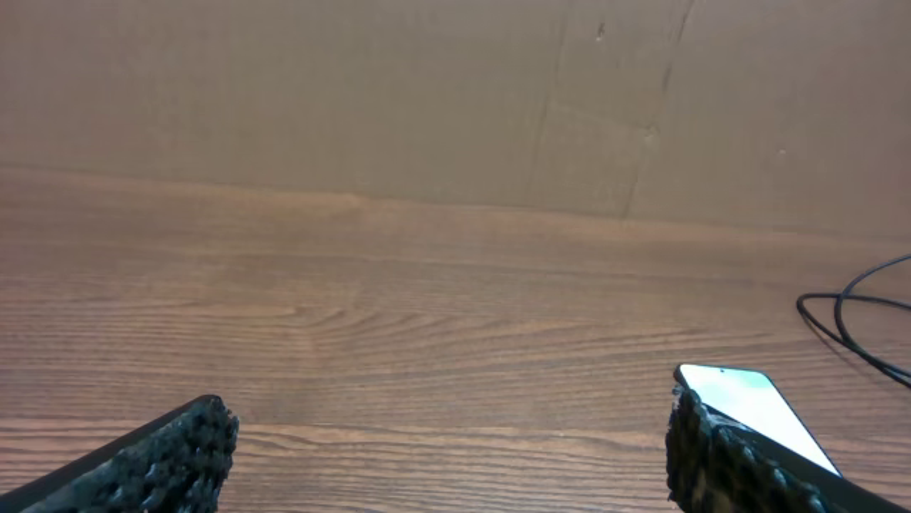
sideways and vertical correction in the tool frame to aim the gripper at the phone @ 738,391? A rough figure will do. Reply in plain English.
The sideways and vertical offset from the gripper's axis to the phone @ 738,391 is 22 cm right and 18 cm down.
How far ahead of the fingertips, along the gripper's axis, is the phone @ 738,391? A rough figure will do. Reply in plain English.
The axial distance from the jaws to the phone @ 738,391 is 20 cm.
